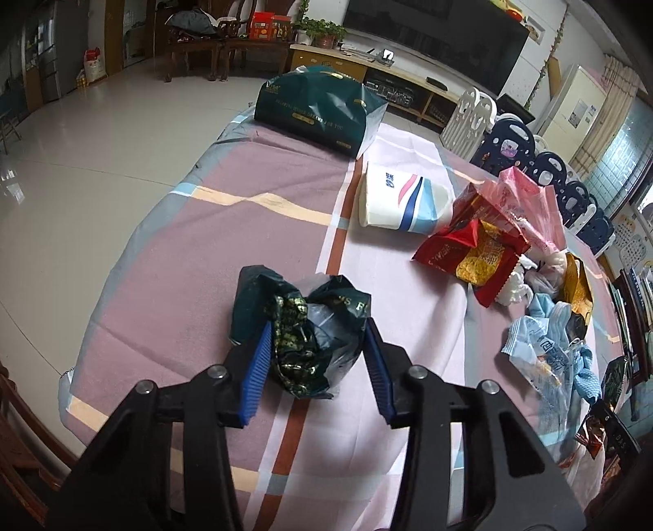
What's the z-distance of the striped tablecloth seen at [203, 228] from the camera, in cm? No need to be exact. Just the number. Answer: 19
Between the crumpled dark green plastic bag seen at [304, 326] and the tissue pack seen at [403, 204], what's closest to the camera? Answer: crumpled dark green plastic bag
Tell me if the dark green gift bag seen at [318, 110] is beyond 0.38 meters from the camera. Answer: no
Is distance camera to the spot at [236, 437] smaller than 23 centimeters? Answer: yes
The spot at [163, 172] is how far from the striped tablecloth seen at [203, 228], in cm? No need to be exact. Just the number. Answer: 110
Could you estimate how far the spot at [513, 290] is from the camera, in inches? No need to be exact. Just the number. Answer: 8
